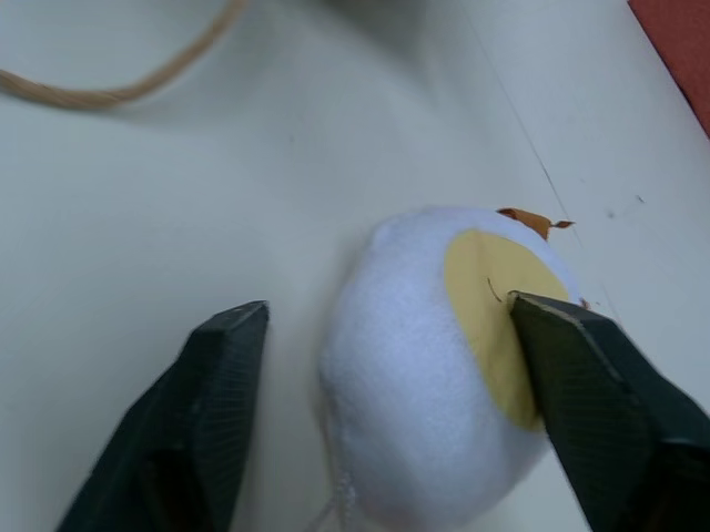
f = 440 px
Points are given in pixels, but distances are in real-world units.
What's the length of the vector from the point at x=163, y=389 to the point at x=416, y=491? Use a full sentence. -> Taking depth into account, the point at x=163, y=389 and the point at x=416, y=491 are 48 millimeters apart.
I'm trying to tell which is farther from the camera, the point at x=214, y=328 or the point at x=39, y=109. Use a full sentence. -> Between the point at x=214, y=328 and the point at x=39, y=109, the greater distance from the camera belongs to the point at x=39, y=109.
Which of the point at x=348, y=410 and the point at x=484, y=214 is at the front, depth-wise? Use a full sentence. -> Measured from the camera, the closer of the point at x=348, y=410 and the point at x=484, y=214 is the point at x=348, y=410.
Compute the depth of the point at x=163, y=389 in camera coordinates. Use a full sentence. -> The point at x=163, y=389 has a depth from the camera of 66 millimeters.
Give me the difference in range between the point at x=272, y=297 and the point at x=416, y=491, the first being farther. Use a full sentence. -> The depth offset of the point at x=272, y=297 relative to the point at x=416, y=491 is 32 millimeters.
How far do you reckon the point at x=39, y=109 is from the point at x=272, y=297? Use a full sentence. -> The real-world distance between the point at x=39, y=109 and the point at x=272, y=297 is approximately 68 millimeters.
